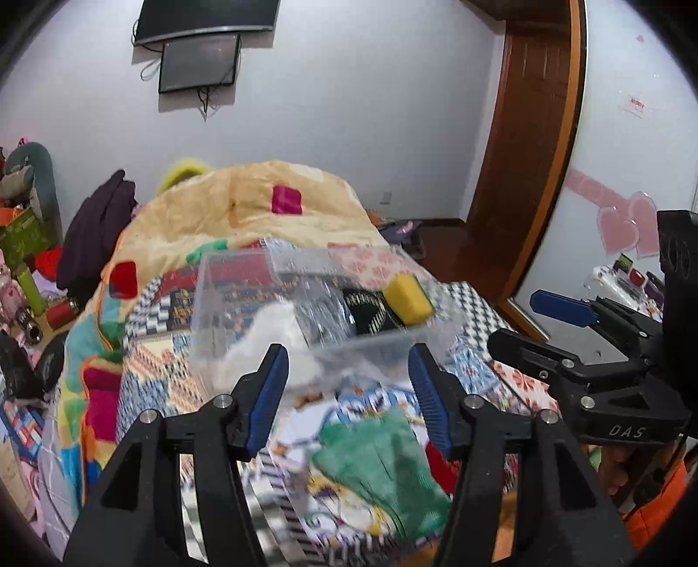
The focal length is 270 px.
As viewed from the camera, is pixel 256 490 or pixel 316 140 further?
pixel 316 140

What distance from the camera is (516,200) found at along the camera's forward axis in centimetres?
171.8

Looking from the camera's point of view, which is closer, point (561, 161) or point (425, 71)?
point (561, 161)

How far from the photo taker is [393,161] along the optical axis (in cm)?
169.4

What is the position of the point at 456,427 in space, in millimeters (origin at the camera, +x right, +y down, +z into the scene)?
(32, 43, 67)

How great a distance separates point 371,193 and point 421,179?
43.9 centimetres

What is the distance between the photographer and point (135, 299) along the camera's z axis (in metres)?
0.44

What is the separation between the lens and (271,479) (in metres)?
0.16

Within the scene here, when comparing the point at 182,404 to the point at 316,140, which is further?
the point at 316,140

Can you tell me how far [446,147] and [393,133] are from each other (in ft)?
1.72

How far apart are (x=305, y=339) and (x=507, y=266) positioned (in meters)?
2.12

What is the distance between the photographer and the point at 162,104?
2.890 ft

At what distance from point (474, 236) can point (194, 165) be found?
221.2cm

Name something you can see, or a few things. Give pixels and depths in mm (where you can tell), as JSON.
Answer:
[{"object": "yellow sponge", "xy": [408, 299], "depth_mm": 296}, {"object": "clear plastic bin", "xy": [349, 344]}, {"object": "green cloth", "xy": [384, 462], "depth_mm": 156}]

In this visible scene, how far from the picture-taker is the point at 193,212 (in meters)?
0.59

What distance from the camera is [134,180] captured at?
1.03 meters

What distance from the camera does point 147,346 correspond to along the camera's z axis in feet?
0.77

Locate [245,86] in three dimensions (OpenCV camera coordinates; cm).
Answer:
(-53.6, -101.1, 104.2)
